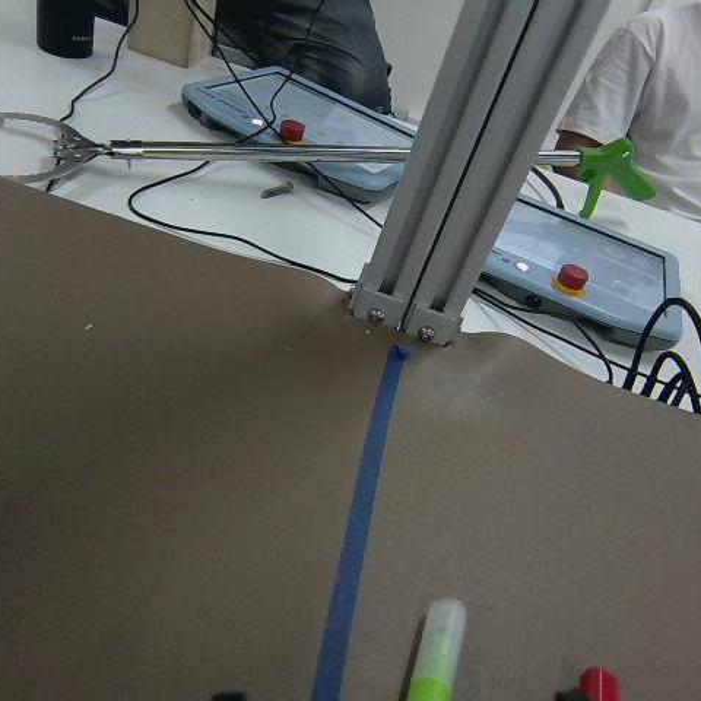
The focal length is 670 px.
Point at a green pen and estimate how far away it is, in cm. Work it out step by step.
Pixel: (443, 636)
Edge pixels: (419, 647), (458, 654)
Size in pixels = sqrt((458 - 419)^2 + (654 - 647)^2) = 40 px
True size ≈ 1.6 cm
Distance from the camera = focal length * true size / size in pixels = 670 * 1.6 / 40 = 26.8 cm
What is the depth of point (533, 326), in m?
0.667
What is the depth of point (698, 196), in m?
1.241
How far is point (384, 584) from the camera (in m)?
0.283
